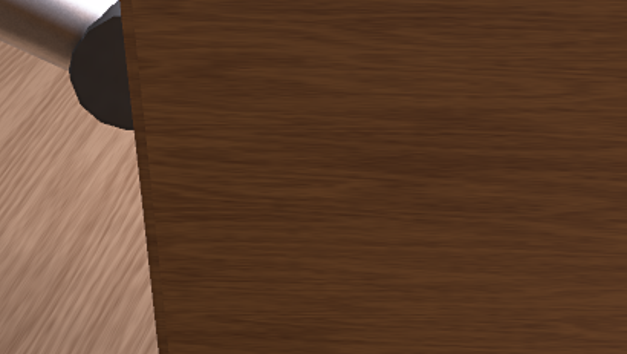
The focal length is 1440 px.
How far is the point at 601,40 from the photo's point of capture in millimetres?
671

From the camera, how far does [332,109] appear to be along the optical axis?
0.70 m

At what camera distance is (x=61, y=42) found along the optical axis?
3.179 ft

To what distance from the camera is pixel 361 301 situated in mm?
753
